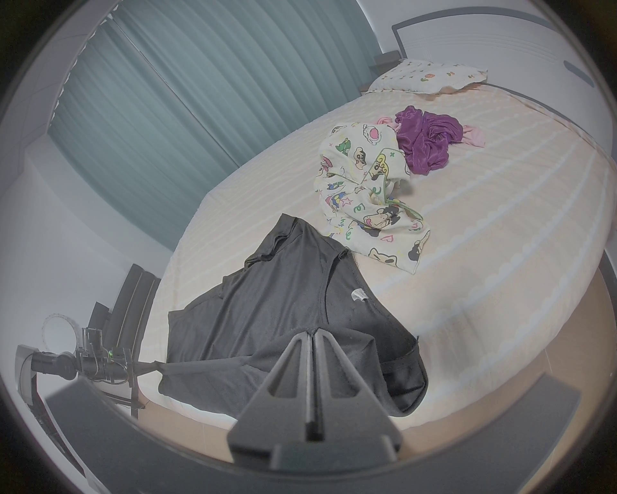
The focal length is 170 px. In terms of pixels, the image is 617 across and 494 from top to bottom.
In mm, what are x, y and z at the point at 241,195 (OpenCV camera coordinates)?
(-312, -245, 728)

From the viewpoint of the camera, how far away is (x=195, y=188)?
60.56 inches

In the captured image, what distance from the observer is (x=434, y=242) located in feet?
0.700

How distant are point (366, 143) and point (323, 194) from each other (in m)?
0.139

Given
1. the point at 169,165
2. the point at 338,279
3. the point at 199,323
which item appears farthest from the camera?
the point at 169,165

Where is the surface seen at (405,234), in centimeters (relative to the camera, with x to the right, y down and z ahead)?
(15.1, -2.0, 23.7)

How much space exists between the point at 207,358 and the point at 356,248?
14.48 inches

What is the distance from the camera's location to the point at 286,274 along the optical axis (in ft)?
1.014

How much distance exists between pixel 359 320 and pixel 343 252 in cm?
10.6

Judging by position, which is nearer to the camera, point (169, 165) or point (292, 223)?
point (292, 223)

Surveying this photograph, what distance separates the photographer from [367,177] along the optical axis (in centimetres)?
27.3

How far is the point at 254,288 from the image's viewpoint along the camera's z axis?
327mm

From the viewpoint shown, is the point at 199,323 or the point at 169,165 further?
the point at 169,165

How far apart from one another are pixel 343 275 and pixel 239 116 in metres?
1.608

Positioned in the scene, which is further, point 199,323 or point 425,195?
point 199,323

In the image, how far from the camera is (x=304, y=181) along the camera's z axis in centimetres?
49.8

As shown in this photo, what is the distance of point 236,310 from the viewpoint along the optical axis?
1.037ft

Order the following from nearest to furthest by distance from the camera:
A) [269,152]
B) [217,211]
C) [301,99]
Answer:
[217,211] < [269,152] < [301,99]

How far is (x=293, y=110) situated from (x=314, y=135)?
2.551ft

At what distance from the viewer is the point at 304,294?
267 millimetres

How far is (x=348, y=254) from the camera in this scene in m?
0.263

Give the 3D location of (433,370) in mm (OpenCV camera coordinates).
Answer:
(140, 137, 131)

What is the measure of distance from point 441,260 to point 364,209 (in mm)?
134
